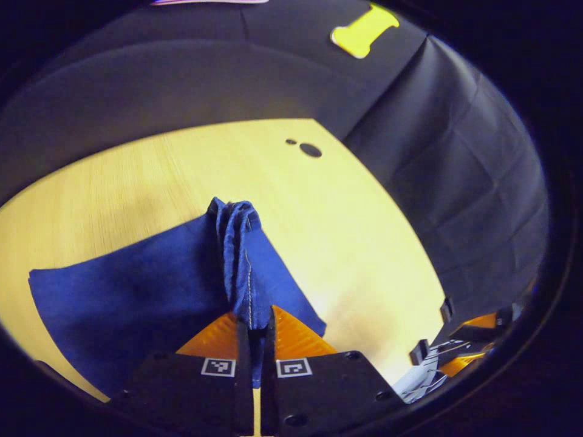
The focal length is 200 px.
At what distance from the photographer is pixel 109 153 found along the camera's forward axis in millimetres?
190

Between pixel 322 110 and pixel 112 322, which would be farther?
pixel 322 110

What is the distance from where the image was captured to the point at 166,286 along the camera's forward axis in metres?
0.143

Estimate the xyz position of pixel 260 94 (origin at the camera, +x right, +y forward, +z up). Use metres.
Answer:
(-0.045, 0.285, 0.257)

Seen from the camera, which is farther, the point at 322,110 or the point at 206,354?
the point at 322,110

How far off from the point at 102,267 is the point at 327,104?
56.4 centimetres

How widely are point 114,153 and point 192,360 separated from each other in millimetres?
334

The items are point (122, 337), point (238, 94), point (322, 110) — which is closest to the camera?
point (122, 337)

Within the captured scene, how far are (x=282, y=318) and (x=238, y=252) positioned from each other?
0.076 meters

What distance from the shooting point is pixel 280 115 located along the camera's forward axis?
384 mm

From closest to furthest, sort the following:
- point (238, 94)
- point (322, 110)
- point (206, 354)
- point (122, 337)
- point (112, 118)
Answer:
point (206, 354) < point (122, 337) < point (112, 118) < point (238, 94) < point (322, 110)

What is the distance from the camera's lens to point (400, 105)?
461mm

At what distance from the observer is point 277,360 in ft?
0.205

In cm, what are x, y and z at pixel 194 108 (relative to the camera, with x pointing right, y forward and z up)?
(-14.9, 24.1, 20.8)

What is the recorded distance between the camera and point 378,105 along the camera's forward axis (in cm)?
49.9

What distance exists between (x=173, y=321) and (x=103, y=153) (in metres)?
0.308

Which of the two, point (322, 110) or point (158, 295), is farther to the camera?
point (322, 110)

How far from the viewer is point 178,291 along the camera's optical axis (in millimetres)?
145

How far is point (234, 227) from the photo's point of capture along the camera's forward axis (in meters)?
0.176

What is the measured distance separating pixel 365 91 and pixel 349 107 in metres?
0.083

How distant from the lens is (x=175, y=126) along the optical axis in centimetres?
25.6

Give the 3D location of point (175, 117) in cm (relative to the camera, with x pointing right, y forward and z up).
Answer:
(-18.0, 23.6, 19.3)

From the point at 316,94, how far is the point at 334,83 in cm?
5.6
